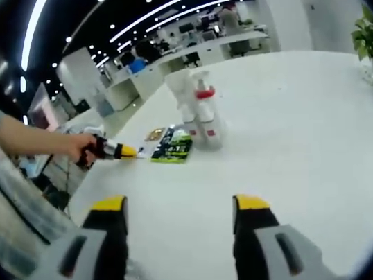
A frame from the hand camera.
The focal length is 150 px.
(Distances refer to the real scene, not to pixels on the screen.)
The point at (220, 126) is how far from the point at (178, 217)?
Close to 210 mm.
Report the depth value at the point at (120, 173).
About 405 mm from the camera.
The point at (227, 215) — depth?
Estimated at 212 mm.
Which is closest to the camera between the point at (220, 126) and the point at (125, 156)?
The point at (220, 126) is closest.
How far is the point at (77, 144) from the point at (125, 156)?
I'd say 150 mm.
